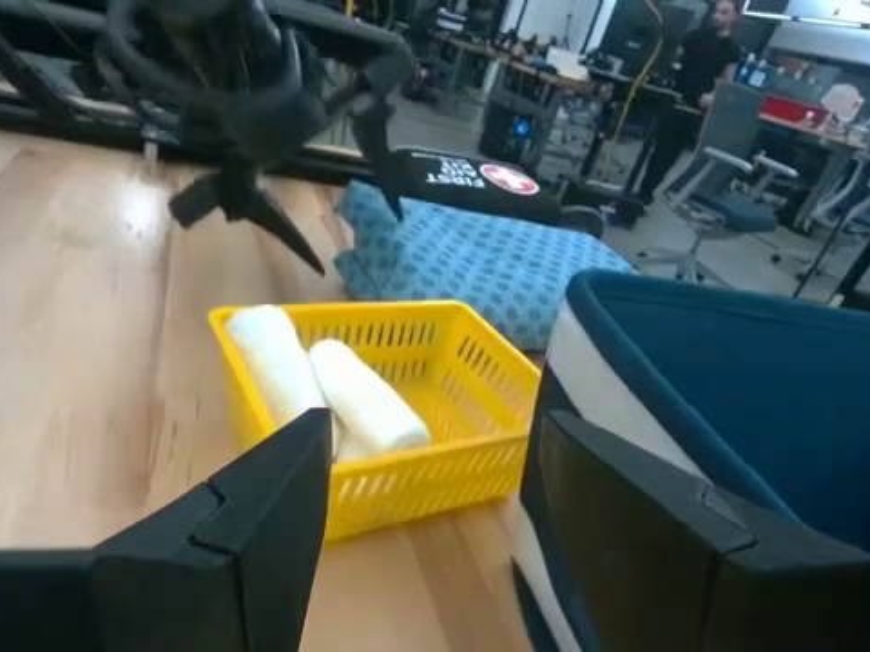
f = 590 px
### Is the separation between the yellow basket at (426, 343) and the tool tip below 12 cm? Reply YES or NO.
NO

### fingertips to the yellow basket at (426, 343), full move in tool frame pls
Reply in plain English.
In the gripper's own frame, the offset from the fingertips to the yellow basket at (426, 343) is 1.0 cm right, 7.3 cm down and 22.5 cm forward.

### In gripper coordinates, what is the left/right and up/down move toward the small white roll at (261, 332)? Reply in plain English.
The sideways and vertical offset from the gripper's axis to the small white roll at (261, 332) is 6.9 cm left and 3.9 cm down.

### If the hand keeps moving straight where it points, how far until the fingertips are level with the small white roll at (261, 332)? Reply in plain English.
Ignoring sideways offset, the small white roll at (261, 332) is ahead of the fingertips along the approach axis by 15.2 cm.

